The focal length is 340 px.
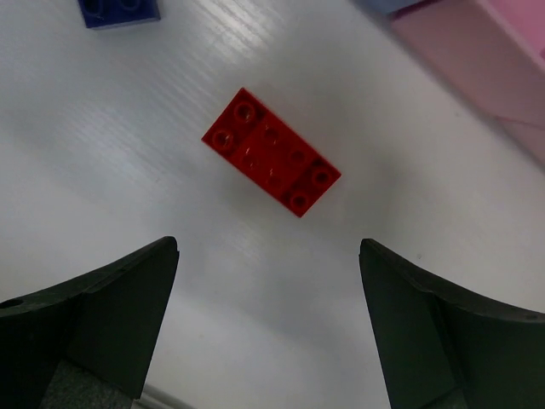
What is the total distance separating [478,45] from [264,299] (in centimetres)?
17.2

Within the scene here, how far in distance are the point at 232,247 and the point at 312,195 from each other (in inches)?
2.42

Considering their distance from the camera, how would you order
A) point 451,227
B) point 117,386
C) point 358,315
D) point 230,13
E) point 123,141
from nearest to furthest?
point 117,386
point 230,13
point 123,141
point 451,227
point 358,315

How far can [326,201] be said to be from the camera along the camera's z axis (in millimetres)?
189

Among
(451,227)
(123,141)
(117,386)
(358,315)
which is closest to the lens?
(117,386)

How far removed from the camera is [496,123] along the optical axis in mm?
175

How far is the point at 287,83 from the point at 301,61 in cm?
1.2

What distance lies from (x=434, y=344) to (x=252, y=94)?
0.429 feet

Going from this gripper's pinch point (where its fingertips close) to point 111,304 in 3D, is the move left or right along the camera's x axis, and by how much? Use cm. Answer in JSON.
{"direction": "left", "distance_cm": 4.1}

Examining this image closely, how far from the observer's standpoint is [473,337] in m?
0.061

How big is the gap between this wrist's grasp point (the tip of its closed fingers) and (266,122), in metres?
0.056

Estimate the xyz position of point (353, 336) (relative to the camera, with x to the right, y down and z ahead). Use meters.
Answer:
(0.051, 0.092, 0.228)

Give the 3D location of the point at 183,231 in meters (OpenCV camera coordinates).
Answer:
(-0.056, 0.017, 0.193)

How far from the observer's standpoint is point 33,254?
0.642ft

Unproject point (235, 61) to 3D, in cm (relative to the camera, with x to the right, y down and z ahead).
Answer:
(-2.1, -6.7, 16.0)

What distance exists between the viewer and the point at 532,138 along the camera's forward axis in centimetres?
15.7

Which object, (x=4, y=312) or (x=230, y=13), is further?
(x=230, y=13)

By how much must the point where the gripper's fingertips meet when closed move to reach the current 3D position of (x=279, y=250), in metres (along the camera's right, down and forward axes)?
(0.006, 0.010, 0.052)

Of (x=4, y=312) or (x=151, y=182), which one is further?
(x=151, y=182)

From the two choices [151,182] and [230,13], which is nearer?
[230,13]

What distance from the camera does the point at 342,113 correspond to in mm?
171

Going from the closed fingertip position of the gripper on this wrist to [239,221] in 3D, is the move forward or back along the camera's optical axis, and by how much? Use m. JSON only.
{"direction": "forward", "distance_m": 0.043}

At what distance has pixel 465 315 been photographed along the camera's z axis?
0.214ft

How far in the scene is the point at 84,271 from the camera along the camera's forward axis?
0.202m

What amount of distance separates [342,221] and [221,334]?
0.112 meters

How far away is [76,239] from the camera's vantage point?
0.633ft
